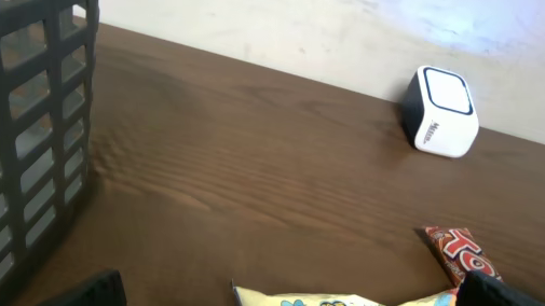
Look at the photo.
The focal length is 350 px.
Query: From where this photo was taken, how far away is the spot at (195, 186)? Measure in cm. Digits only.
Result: 32.8
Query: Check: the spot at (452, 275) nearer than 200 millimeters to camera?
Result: nope
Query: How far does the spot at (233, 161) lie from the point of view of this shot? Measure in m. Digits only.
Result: 0.372
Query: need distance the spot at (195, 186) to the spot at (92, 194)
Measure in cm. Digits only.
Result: 8.5
